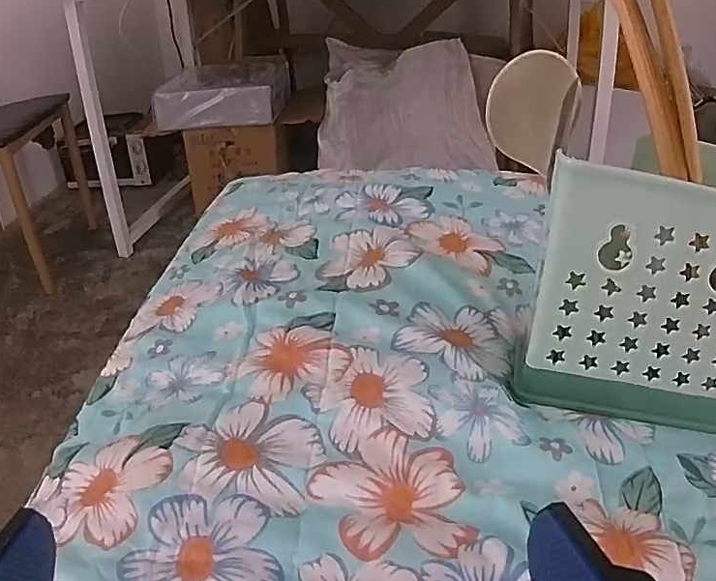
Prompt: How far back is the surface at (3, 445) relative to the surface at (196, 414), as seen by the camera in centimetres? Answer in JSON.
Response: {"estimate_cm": 62.8}

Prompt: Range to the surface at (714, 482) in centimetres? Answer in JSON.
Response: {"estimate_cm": 25.9}

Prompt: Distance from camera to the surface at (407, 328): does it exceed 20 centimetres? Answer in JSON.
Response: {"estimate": true}

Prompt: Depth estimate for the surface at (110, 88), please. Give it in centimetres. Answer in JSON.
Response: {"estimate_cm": 206.2}

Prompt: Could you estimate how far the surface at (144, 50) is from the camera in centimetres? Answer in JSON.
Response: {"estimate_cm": 221.5}

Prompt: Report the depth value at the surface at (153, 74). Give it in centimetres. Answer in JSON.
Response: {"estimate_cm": 228.3}

